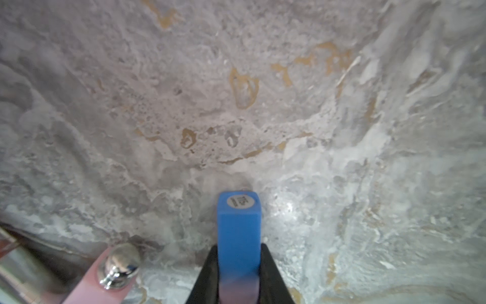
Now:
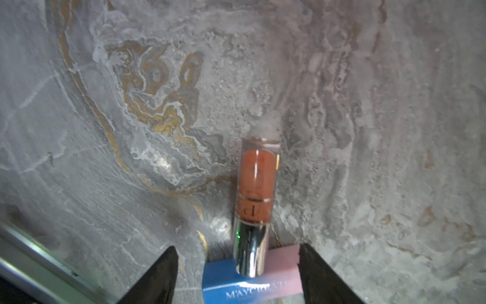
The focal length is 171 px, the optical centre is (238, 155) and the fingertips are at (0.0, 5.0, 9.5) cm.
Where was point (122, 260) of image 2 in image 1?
out of view
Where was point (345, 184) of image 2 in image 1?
[87, 142]
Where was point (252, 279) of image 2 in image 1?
out of view
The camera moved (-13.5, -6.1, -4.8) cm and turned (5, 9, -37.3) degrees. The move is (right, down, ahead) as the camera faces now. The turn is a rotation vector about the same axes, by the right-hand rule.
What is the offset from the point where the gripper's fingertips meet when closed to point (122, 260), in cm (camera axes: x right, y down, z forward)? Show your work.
In image 1: out of view, so can't triangulate
Depth ≈ 11.3 cm
Right of the camera ≈ -7.7 cm
Down from the camera ≈ 6.5 cm
Offset = (right, down, depth) − fingertips = (-7.7, 6.5, 11.3) − (0.0, 5.0, 9.5) = (-7.7, 1.5, 1.8) cm
Is that point where the fingertips would close? no
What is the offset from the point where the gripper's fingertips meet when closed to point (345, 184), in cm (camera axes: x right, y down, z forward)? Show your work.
In image 1: (87, 142)
Lens distortion: small
Corrected for the turn = (87, 142) rotated by (-5, -9, 37.3) degrees = (80, 46)
Parallax in x = 80 − 345 = -265 px
Pixels from centre = 80 − 238 = -158 px
Depth = (focal length × move right − pixels from centre × move ahead) / parallax = (171 × (-13.5) − (-158) × (-4.8)) / (-265) = (-2308.5 − 758.4) / (-265) = -3066.9 / (-265) = 11.6 cm
Right of the camera ≈ 7.3 cm
Down from the camera ≈ 1.8 cm
Offset = (right, down, depth) − fingertips = (7.3, 1.8, 11.6) − (0.0, 5.0, 9.5) = (7.3, -3.2, 2.1) cm
Is that point where the fingertips would close? no
